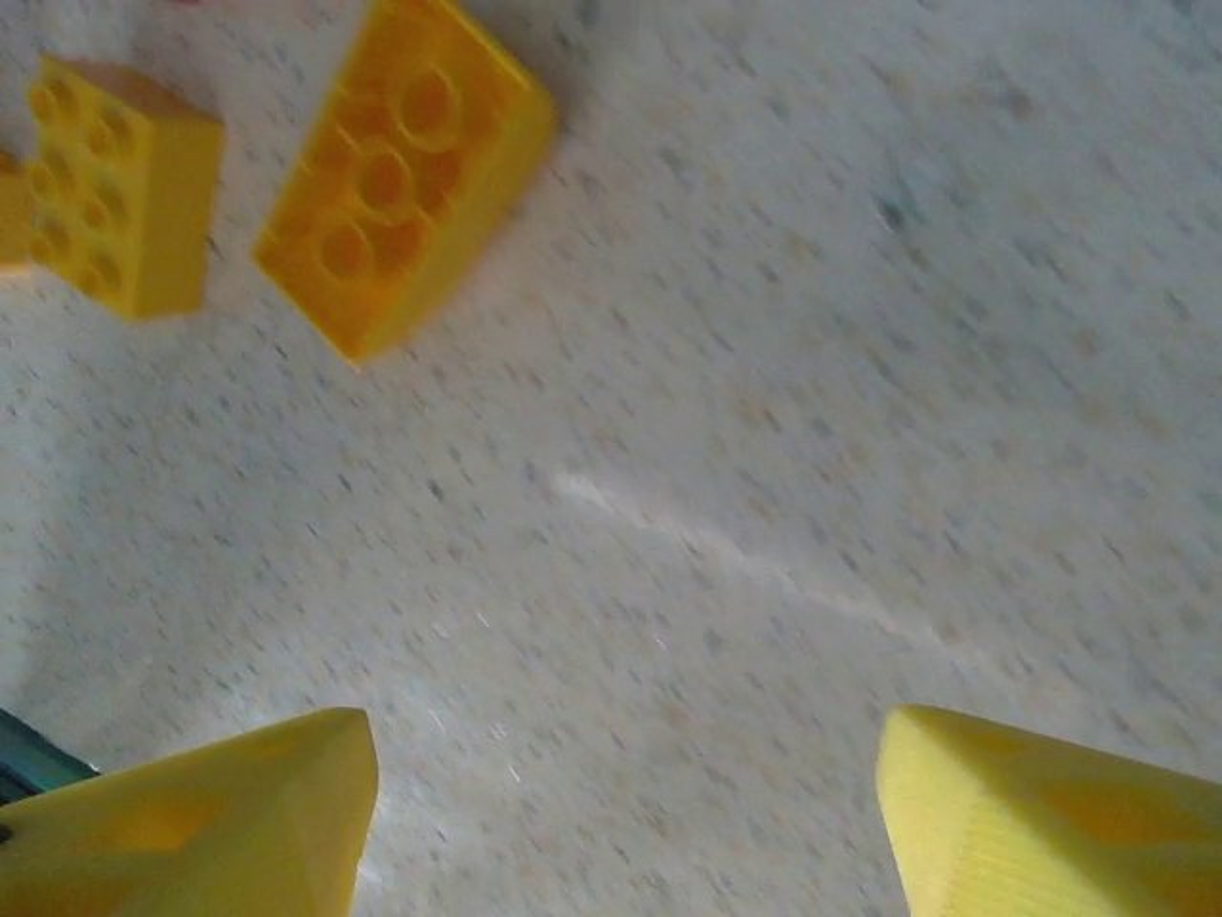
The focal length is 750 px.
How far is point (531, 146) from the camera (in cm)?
12.8
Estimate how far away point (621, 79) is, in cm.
13.0
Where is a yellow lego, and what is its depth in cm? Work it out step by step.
Position in the image: (434, 128)
Edge pixels: (317, 122), (484, 239)
Size in pixels = √((484 - 317)² + (239 - 122)²) = 204 px
Real size ≈ 3.5 cm
Distance = focal length · real size / size in pixels = 750 · 3.5 / 204 = 12.9 cm
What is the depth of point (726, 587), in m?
0.157
